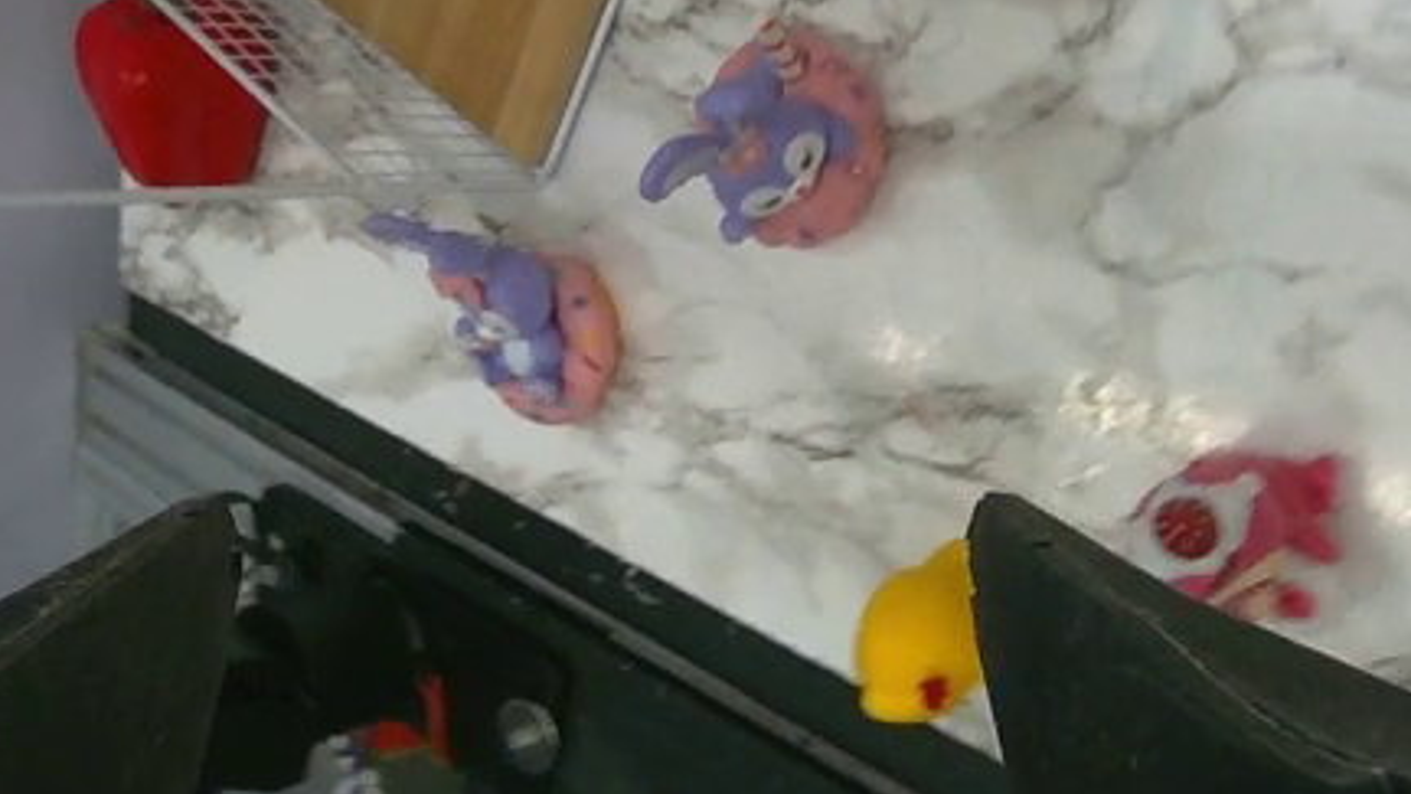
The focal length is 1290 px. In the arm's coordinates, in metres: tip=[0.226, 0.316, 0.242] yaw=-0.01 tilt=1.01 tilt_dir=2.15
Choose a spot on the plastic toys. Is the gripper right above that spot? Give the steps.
Plastic toys: at (788, 138)
Spot straight below the gripper: (1222, 372)
Error right in the image ≈ -0.099 m
Error up in the image ≈ 0.061 m
Image right, in the arm's axes = (cos(yaw), sin(yaw)) = (cos(-0.01), sin(-0.01)) = (1.000, -0.010)
Image up, in the arm's axes = (-sin(yaw), cos(yaw)) = (0.010, 1.000)
Move = error right × image right + error up × image up = -0.099 × (1.000, -0.010) + 0.061 × (0.010, 1.000) = (-0.098, 0.062) m
Target = tip + move = (0.226, 0.316) + (-0.098, 0.062) = (0.128, 0.378) m
Length of the move = √((-0.098)² + 0.062²) = 0.116 m
Lined up (within 0.02 m)? 0.116 ≥ 0.02, so no
